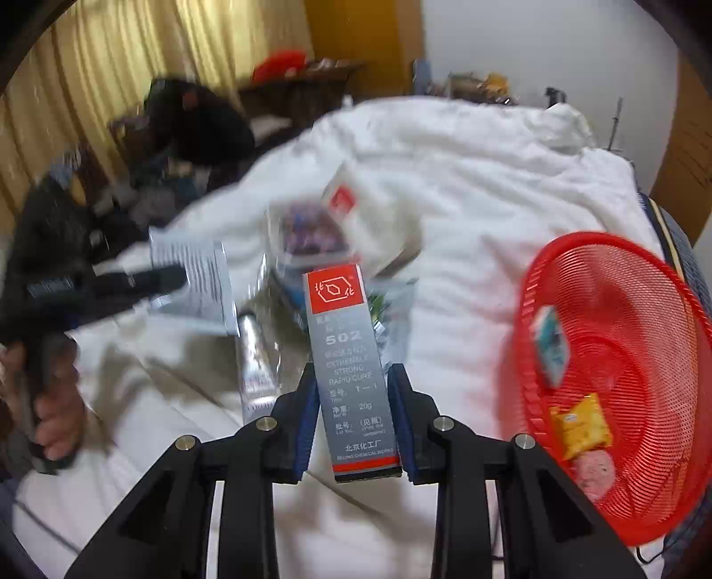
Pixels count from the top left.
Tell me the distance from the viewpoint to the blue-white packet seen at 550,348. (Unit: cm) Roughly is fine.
22
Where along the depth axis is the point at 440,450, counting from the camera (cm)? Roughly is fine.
7
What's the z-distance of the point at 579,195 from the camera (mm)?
365
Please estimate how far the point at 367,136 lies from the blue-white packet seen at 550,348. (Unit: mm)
631
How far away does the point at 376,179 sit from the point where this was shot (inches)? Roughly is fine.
14
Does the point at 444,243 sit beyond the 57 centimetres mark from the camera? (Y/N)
N
